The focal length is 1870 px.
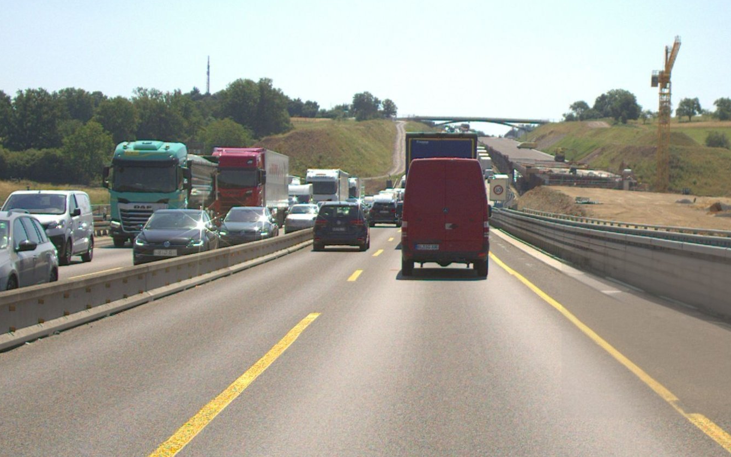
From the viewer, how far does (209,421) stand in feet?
43.9

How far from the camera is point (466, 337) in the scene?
2219 centimetres

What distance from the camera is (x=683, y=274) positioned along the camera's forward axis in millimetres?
28646

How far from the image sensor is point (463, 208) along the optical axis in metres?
40.4

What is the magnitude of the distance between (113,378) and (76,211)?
3081cm

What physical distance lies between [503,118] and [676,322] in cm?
3887

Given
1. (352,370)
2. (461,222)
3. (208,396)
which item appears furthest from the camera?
(461,222)

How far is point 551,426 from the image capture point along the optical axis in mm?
13328

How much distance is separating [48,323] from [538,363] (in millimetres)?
5972

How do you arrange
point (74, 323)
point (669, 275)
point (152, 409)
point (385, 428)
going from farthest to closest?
point (669, 275)
point (74, 323)
point (152, 409)
point (385, 428)

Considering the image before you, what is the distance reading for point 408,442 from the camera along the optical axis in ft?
40.7

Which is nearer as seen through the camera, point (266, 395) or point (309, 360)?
point (266, 395)

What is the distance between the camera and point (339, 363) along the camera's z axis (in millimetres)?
18329

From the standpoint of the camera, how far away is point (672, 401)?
49.7 ft

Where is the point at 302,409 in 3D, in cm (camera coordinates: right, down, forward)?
(-48, 137, 1426)

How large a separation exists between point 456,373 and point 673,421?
411 centimetres

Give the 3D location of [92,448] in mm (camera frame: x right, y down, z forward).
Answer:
(-1714, 1369, 11763)

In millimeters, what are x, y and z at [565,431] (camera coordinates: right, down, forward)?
(1391, 1404, 12969)

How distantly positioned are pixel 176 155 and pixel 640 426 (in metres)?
52.9

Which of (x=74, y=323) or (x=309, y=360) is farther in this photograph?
(x=74, y=323)

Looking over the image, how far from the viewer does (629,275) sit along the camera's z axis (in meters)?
38.8

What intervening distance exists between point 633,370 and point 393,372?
242 centimetres

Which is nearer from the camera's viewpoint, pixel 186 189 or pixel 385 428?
pixel 385 428
